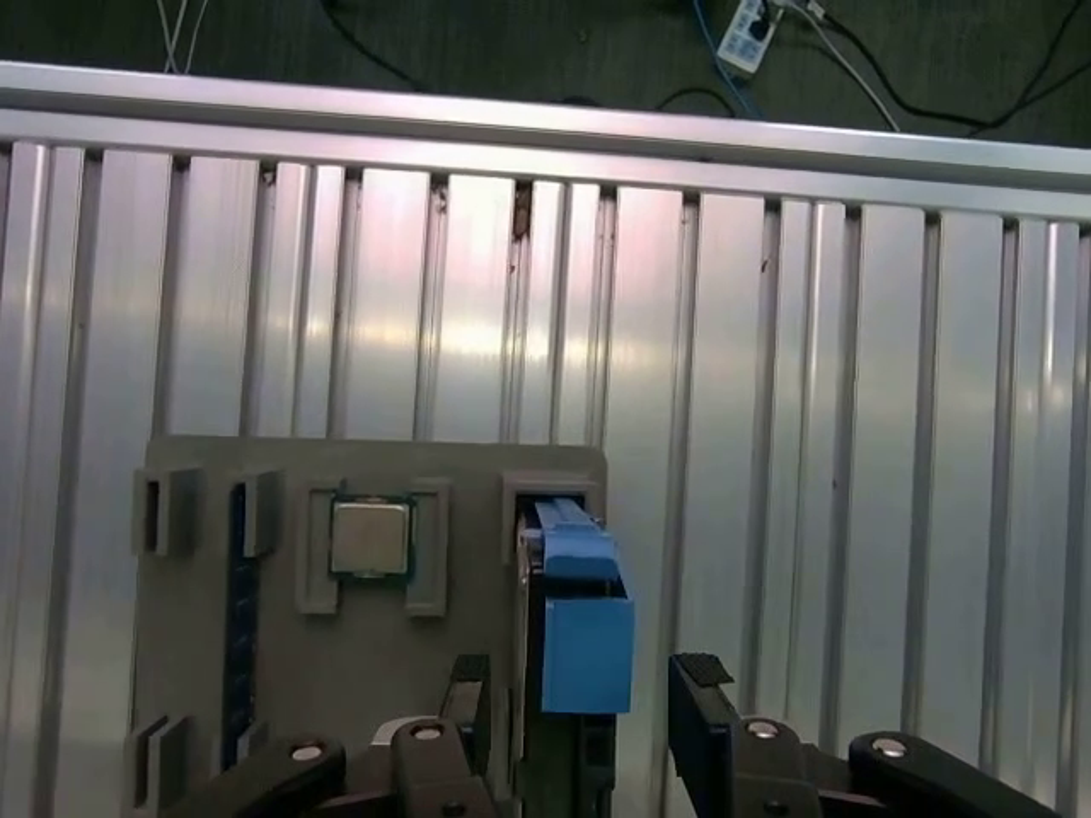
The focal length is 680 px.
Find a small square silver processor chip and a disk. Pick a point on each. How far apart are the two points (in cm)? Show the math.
Small square silver processor chip: at (369, 535), depth ≈ 29.1 cm
Disk: at (571, 573), depth ≈ 15.4 cm
Difference across the image ≈ 8.2 cm
Depth difference = 29.1 − 15.4 = 13.7 cm
Straight-line distance = √(difference across the image² + depth difference²) = √(8.2² + 13.7²) = 16.0 cm
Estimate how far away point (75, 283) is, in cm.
31.1
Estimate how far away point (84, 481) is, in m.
0.31
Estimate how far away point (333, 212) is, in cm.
31.5
